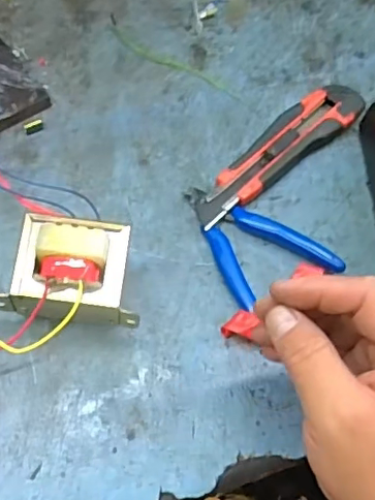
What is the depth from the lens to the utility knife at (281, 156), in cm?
45.5
